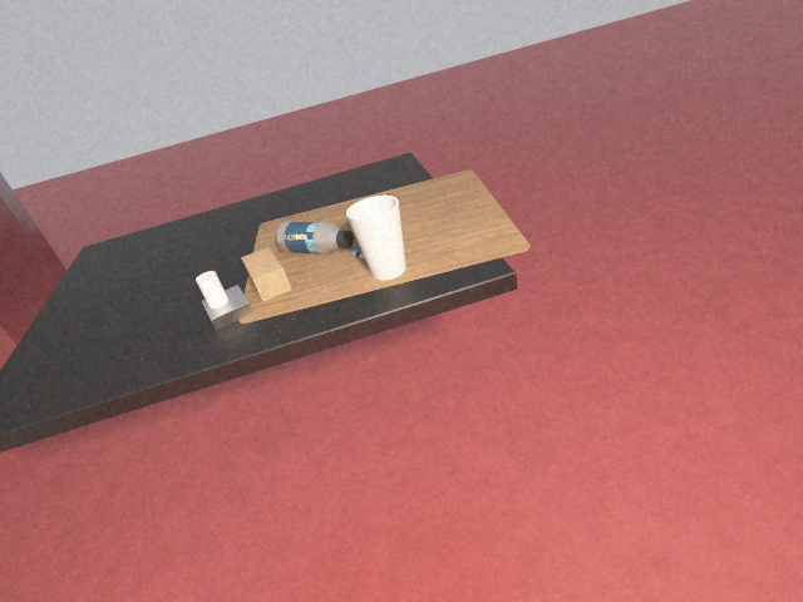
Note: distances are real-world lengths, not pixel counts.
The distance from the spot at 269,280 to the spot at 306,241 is 4.1 inches.
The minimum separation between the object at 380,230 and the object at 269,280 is 4.7 inches.
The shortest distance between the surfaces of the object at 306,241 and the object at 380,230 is 2.4 inches.
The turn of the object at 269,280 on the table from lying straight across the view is 63 deg.
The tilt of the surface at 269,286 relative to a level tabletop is 90 deg.
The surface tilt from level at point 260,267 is 0 deg.
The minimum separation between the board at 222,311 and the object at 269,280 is 0.7 inches.
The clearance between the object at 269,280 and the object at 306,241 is 1.1 inches.
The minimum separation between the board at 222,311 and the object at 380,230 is 6.9 inches.
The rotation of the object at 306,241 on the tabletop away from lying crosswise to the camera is 26 deg.
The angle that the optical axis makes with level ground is 34 deg.
